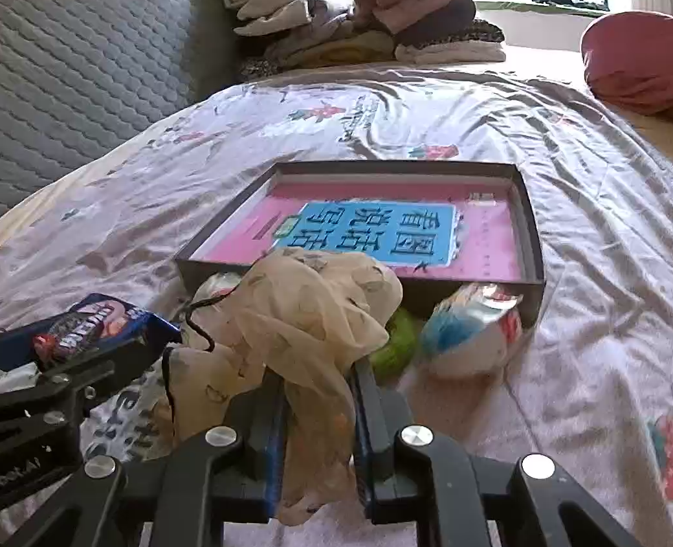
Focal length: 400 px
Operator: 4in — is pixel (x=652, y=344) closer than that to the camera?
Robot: no
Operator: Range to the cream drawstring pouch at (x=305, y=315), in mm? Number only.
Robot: 97
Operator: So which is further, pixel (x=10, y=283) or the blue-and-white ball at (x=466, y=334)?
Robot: pixel (x=10, y=283)
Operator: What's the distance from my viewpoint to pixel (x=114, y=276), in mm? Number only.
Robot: 385
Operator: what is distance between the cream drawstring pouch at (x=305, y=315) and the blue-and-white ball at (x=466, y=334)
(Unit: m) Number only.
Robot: 0.132
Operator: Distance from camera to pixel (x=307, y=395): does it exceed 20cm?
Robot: no
